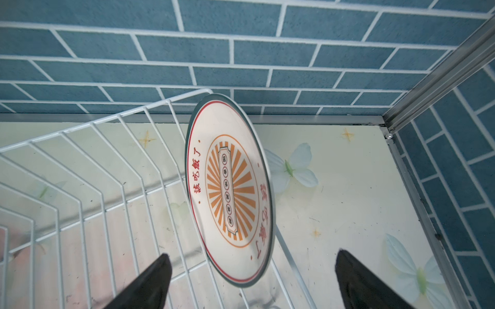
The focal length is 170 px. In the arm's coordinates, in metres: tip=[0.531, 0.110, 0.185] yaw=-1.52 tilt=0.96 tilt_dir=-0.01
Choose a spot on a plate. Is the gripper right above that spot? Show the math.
Plate: at (227, 178)
Spot straight below the gripper: (243, 261)
Error right in the picture ≈ -0.017 m
Error up in the picture ≈ 0.068 m
Picture right, in the arm's axes = (cos(yaw), sin(yaw)) = (cos(-1.52), sin(-1.52)) = (0.051, -0.999)
Picture up, in the arm's axes = (-sin(yaw), cos(yaw)) = (0.999, 0.051)
Move = error right × picture right + error up × picture up = -0.017 × (0.051, -0.999) + 0.068 × (0.999, 0.051) = (0.067, 0.020) m
Target = tip + move = (0.531, 0.110) + (0.067, 0.020) = (0.598, 0.130) m
Distance to move = √(0.067² + 0.020²) = 0.070 m
Lined up (within 0.02 m)? 0.070 ≥ 0.02, so no
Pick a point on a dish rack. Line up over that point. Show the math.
Dish rack: at (45, 193)
Spot straight below the gripper: (243, 261)
Error right in the picture ≈ -0.286 m
Error up in the picture ≈ 0.085 m
Picture right, in the arm's axes = (cos(yaw), sin(yaw)) = (cos(-1.52), sin(-1.52)) = (0.051, -0.999)
Picture up, in the arm's axes = (-sin(yaw), cos(yaw)) = (0.999, 0.051)
Move = error right × picture right + error up × picture up = -0.286 × (0.051, -0.999) + 0.085 × (0.999, 0.051) = (0.070, 0.290) m
Target = tip + move = (0.531, 0.110) + (0.070, 0.290) = (0.601, 0.400) m
Distance to move = √(0.070² + 0.290²) = 0.298 m
Lined up before moving (within 0.02 m)? 0.298 ≥ 0.02, so no
